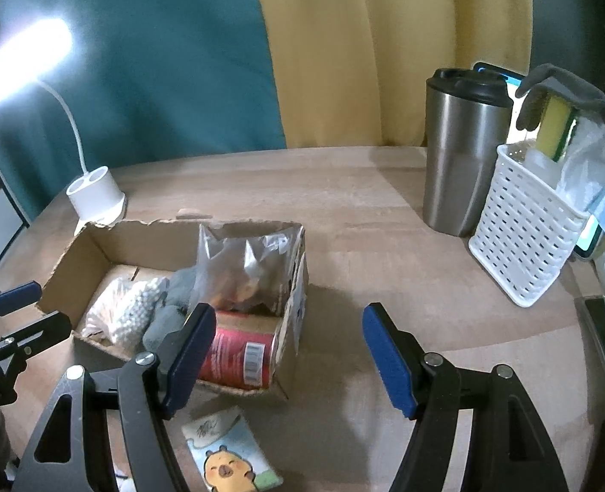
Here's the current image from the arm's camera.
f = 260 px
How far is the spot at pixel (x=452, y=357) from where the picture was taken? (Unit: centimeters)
about 17 centimeters
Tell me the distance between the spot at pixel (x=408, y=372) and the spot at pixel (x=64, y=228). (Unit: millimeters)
about 561 millimeters
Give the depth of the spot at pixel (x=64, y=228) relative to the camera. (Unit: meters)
about 0.35 meters
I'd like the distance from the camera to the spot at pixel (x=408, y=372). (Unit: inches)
about 3 inches
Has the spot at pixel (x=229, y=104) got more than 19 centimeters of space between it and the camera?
yes
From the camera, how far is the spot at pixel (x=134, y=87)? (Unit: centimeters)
about 34 centimeters
